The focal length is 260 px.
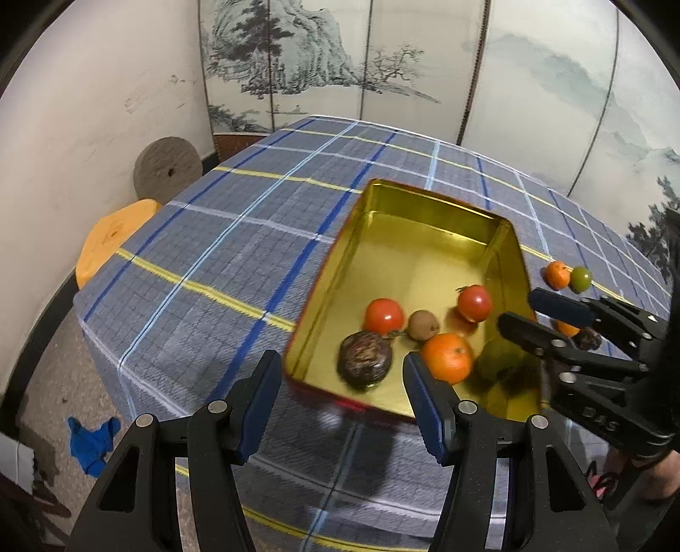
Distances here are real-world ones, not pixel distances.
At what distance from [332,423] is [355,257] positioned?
0.521 ft

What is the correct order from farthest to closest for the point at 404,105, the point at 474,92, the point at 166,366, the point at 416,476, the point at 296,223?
the point at 404,105
the point at 474,92
the point at 296,223
the point at 166,366
the point at 416,476

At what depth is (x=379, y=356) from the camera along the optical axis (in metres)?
0.171

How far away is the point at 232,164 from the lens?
393 millimetres

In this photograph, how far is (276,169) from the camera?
1.253 feet

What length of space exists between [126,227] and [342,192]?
24.78 inches

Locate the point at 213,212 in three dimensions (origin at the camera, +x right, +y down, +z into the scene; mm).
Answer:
(-167, -98, 305)

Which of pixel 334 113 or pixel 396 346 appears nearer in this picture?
pixel 396 346

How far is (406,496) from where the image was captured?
0.129 metres

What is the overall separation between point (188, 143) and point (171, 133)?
0.139 m

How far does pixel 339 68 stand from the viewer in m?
0.866

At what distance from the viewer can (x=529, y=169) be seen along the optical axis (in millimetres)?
708

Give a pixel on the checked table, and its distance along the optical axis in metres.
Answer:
[212, 263], 0.250 metres

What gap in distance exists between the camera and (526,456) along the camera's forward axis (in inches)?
1.93

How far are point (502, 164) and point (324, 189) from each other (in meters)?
0.477

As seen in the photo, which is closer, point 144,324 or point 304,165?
point 144,324

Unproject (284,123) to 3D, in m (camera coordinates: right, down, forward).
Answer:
(-0.298, -0.876, 1.179)

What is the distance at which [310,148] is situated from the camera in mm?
439
